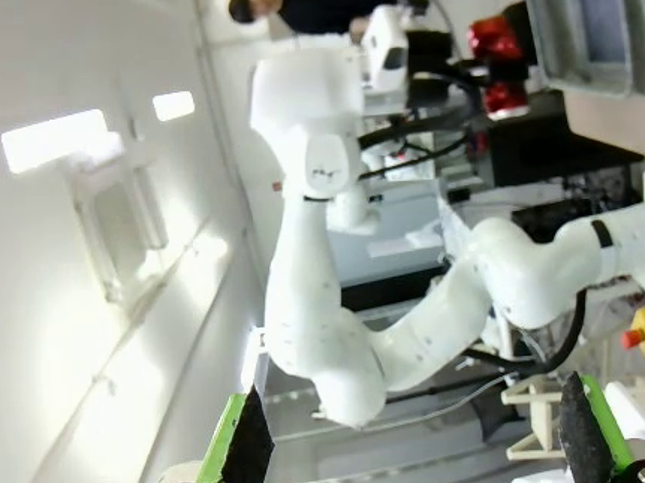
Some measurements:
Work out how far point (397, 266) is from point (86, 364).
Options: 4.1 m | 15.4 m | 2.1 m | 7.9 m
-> 4.1 m
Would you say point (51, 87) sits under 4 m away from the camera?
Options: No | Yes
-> Yes
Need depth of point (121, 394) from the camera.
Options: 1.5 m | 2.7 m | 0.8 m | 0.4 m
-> 2.7 m
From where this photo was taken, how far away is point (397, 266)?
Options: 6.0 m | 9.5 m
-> 6.0 m
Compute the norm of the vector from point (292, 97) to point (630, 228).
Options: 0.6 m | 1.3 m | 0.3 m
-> 0.6 m
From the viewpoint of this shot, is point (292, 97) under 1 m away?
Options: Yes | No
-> Yes
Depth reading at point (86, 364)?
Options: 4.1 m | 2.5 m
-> 2.5 m
